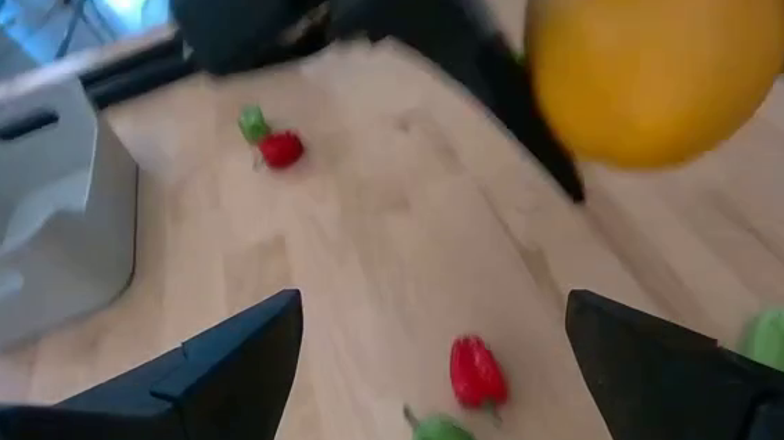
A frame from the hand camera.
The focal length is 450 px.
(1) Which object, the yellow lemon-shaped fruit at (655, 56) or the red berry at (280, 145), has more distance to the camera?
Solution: I think the red berry.
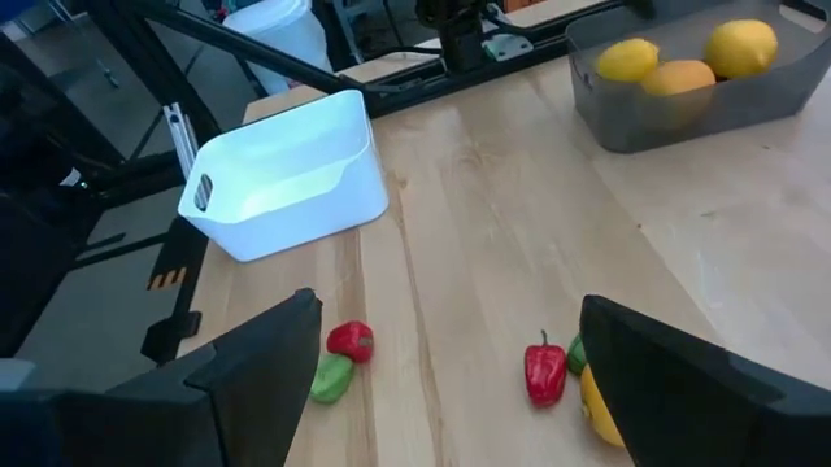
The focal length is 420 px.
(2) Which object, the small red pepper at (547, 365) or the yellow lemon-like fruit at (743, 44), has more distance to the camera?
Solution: I think the yellow lemon-like fruit.
